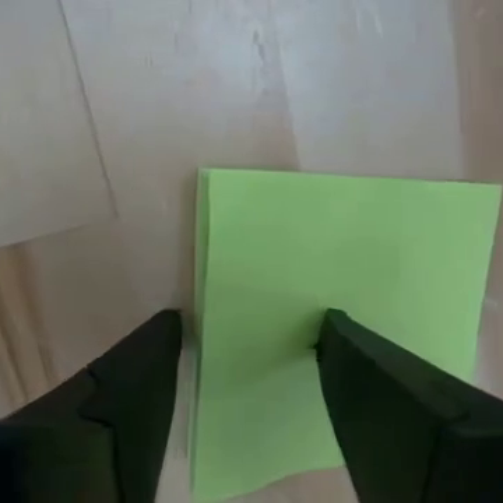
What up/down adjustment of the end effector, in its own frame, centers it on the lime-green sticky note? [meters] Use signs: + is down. -0.021
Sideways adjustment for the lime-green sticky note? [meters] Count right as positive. +0.027
